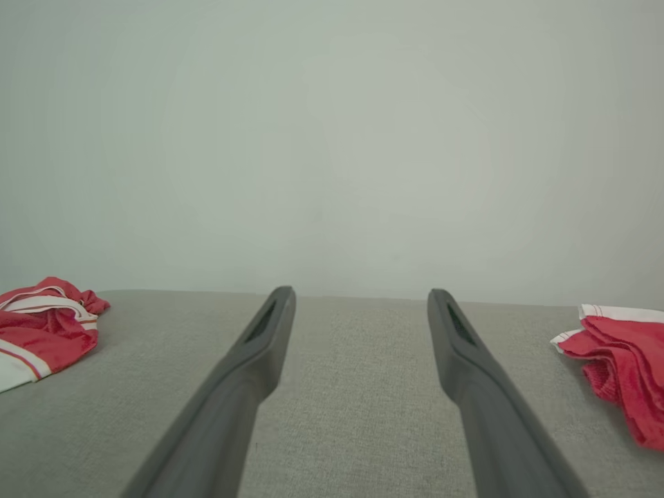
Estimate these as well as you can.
1. Out of the garment at column 20, row 332 and the spot at pixel column 564, row 250, which is closer in?
The garment at column 20, row 332, it seems.
2. Where along the depth axis is the spot at pixel column 40, row 113, counting from the camera?
Roughly 82.0 cm.
3. camera to the spot at pixel column 412, row 108 distance pls
The camera is 58.5 cm from the spot at pixel column 412, row 108.
4. Is the spot at pixel column 537, row 59 at less than 68 cm from the camera?
yes
5. I want to know how far the spot at pixel column 514, row 164 is from the camera.
Somewhere near 55.4 cm.
